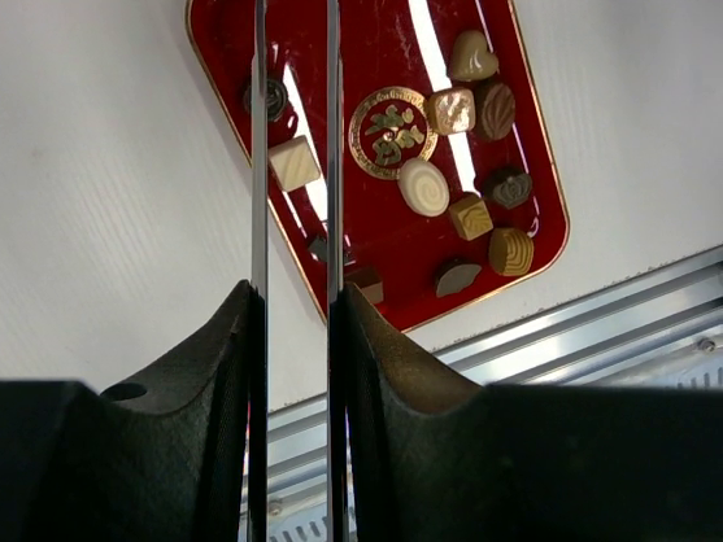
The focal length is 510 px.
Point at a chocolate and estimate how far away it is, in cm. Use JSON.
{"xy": [493, 97], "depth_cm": 29.3}
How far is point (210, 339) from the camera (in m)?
0.099
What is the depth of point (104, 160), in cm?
29.2
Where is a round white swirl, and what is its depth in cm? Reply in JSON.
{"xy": [425, 188], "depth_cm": 30.5}
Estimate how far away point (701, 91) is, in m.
0.324
